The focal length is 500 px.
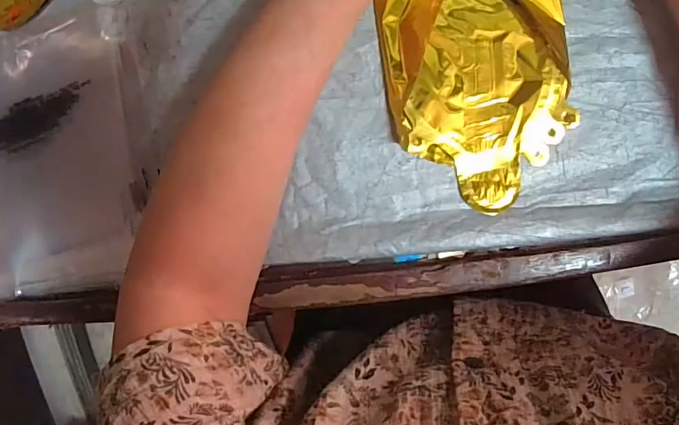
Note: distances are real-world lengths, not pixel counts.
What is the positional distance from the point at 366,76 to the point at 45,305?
0.31 m

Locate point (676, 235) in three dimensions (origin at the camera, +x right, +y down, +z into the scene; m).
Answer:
(0.248, 0.017, 0.305)

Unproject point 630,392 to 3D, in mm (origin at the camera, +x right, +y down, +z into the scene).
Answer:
(165, 105, 235)

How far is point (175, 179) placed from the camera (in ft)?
0.87

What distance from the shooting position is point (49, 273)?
13.63 inches

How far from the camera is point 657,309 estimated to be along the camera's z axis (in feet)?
3.47

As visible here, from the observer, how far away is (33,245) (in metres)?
0.34

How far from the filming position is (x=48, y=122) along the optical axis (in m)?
0.33

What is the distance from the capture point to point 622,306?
107.0 centimetres

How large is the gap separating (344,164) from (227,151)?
0.312 ft

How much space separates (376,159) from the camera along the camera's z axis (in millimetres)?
325

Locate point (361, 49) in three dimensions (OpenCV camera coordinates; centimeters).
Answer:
(1.3, -10.8, 31.7)

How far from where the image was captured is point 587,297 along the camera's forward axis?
46.2 centimetres

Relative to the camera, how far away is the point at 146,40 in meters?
0.33
